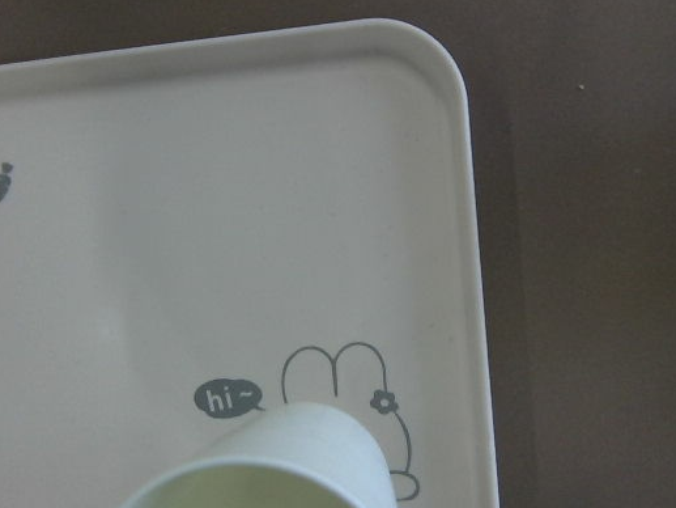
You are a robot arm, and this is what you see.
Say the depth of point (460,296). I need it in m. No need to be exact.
Approximately 0.23 meters
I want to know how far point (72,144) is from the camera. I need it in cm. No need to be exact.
Approximately 26 centimeters
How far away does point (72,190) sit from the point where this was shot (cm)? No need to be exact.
Approximately 26 centimeters
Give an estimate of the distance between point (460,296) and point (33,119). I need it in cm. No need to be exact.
Approximately 19 centimeters
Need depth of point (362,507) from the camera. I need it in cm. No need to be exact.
Approximately 18 centimeters
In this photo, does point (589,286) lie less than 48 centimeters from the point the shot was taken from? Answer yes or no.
Yes
